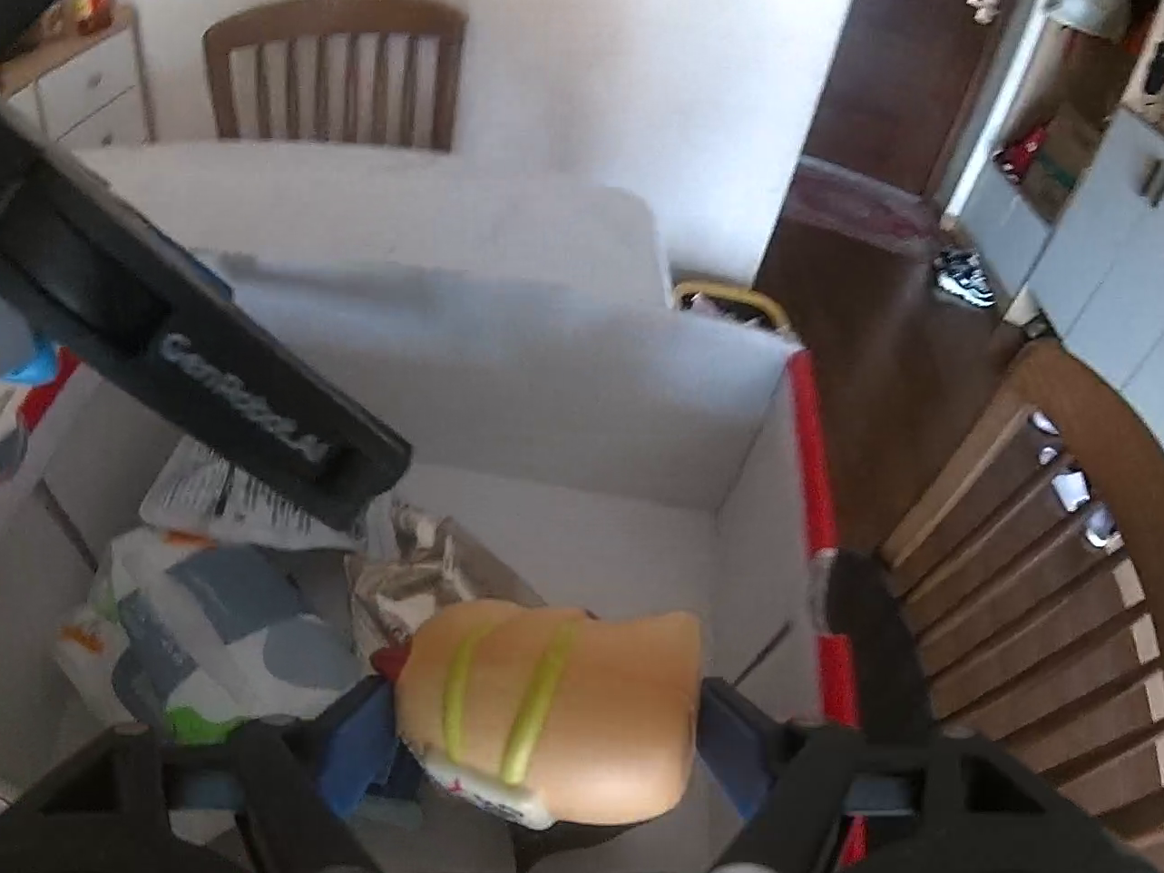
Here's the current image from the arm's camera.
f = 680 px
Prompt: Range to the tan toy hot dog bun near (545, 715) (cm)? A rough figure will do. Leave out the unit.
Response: 11

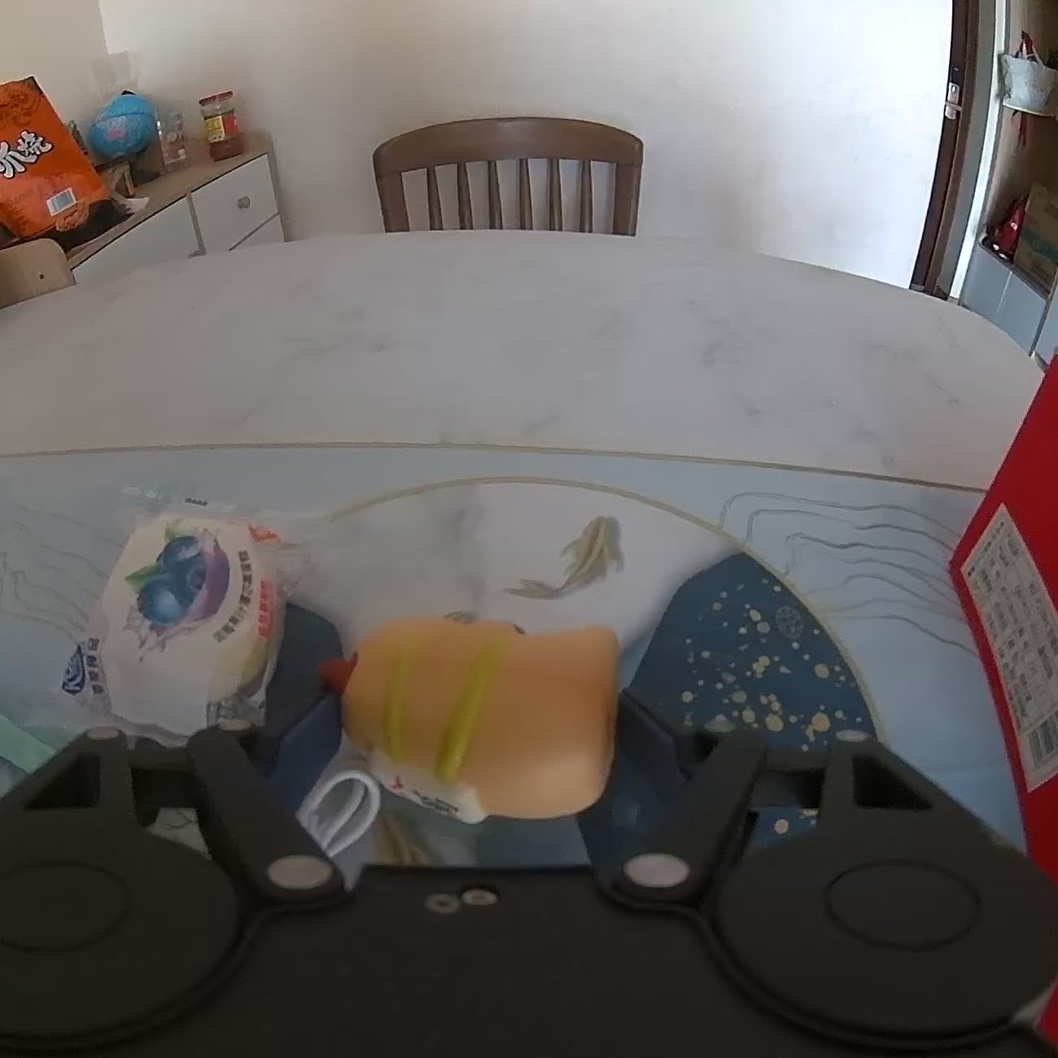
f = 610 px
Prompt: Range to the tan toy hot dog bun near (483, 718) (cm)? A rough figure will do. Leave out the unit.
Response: 12

